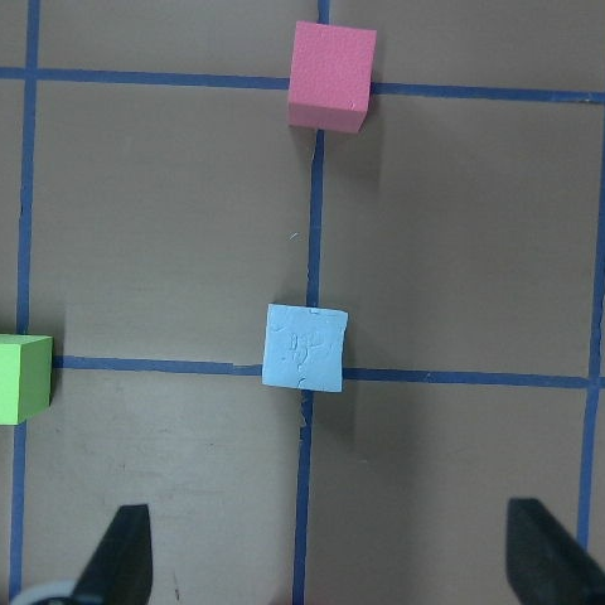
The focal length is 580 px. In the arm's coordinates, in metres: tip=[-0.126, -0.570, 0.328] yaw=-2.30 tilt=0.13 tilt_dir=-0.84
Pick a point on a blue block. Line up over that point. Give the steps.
Blue block: pixel (303, 334)
Spot straight below the gripper: (294, 390)
Offset right in the image ≈ 0.007 m
Offset up in the image ≈ 0.041 m
Image right, in the arm's axes = (cos(yaw), sin(yaw)) = (cos(-2.30), sin(-2.30)) = (-0.666, -0.746)
Image up, in the arm's axes = (-sin(yaw), cos(yaw)) = (0.746, -0.666)
Move = offset right · image right + offset up · image up = 0.007 · (-0.666, -0.746) + 0.041 · (0.746, -0.666) = (0.026, -0.033) m
New position = tip + move = (-0.126, -0.570) + (0.026, -0.033) = (-0.100, -0.603) m
Length of the move = √(0.026² + (-0.033)²) = 0.042 m
Lined up before moving (within 0.02 m)? 0.042 ≥ 0.02, so no
